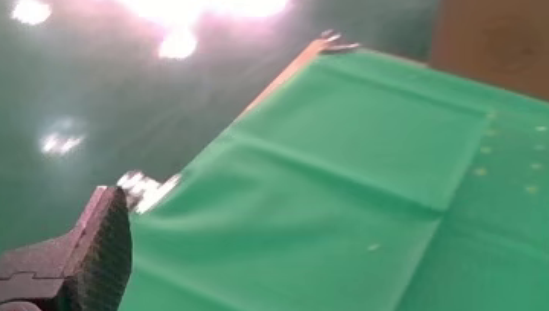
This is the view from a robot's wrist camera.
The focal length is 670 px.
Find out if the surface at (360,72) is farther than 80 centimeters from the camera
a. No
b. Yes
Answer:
b
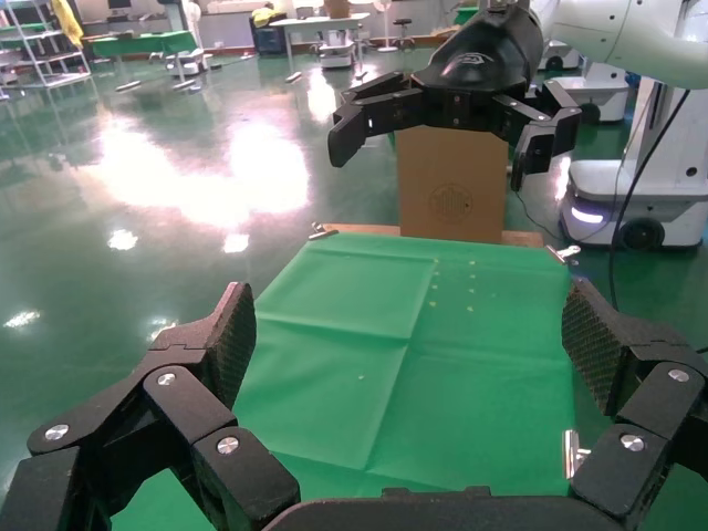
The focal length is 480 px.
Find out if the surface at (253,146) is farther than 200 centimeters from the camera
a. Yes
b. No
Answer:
a
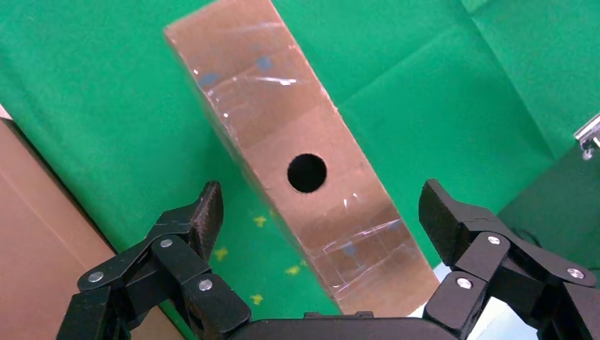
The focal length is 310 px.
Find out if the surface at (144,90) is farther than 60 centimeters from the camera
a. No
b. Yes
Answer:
a
